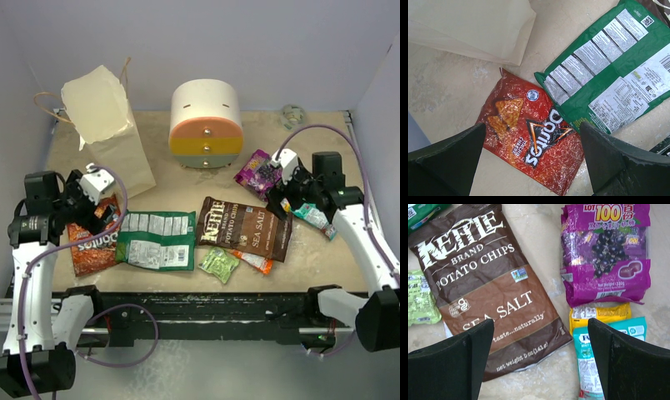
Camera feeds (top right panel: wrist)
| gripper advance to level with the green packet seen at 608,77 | 5.7 in. |
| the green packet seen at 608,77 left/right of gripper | Right. |
